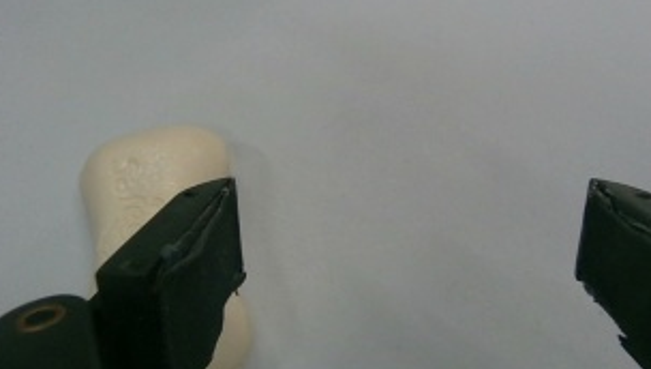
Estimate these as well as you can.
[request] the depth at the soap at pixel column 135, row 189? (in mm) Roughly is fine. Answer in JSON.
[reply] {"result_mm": 153}
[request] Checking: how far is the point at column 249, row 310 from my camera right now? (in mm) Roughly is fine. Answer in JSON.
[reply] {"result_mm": 166}
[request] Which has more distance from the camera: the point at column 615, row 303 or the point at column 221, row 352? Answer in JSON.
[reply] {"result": "point at column 221, row 352"}
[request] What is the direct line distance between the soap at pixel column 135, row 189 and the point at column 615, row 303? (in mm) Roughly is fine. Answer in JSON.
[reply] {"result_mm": 136}
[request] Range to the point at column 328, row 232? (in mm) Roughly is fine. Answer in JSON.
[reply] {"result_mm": 177}
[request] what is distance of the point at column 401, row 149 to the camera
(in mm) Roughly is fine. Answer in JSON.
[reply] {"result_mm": 192}
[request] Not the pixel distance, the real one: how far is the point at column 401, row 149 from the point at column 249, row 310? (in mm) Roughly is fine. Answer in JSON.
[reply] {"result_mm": 86}
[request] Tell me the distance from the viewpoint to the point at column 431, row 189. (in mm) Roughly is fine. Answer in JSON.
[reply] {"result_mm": 183}
